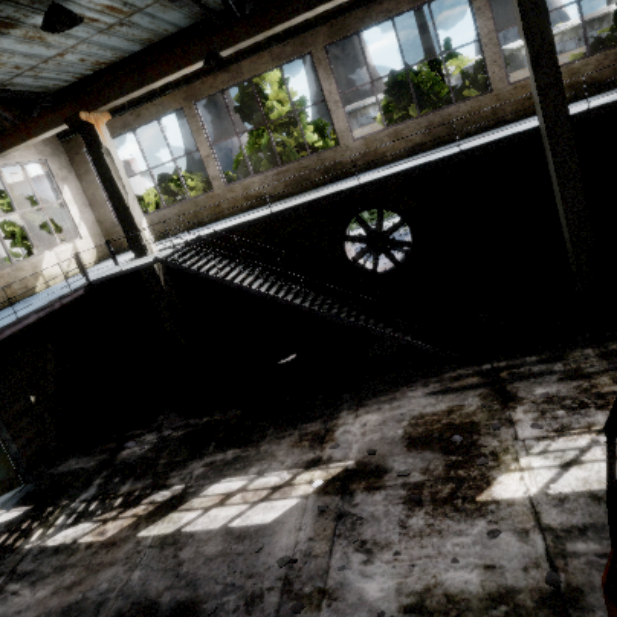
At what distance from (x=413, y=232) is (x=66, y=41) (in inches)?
402

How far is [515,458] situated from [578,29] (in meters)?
54.4

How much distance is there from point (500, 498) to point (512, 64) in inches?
2358

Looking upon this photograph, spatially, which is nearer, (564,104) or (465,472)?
(465,472)

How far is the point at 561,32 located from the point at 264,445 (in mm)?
54259

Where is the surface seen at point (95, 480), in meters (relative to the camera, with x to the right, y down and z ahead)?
(-4.79, 3.81, 11.04)

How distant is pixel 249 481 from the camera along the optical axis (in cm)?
912

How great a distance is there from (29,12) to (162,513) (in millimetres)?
10140

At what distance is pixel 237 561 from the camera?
7.43 meters

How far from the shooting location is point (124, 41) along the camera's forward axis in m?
12.5

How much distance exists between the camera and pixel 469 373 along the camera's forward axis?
1008 centimetres

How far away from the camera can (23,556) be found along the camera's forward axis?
30.4 ft

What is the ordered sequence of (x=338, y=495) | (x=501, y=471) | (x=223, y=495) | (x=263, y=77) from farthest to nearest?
(x=263, y=77) > (x=223, y=495) > (x=338, y=495) > (x=501, y=471)

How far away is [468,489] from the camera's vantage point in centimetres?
728

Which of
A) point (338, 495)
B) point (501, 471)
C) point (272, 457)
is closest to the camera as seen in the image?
point (501, 471)

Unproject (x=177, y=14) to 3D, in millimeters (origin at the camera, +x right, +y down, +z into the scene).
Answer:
(-3392, -7625, 11978)

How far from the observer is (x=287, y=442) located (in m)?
9.92

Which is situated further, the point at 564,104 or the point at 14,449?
the point at 14,449

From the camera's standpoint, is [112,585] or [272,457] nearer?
[112,585]

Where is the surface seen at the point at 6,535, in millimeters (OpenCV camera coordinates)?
(-6214, 4622, 10131)

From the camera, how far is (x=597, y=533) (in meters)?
6.03

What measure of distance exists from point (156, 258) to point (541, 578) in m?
8.92

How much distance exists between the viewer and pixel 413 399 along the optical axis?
389 inches
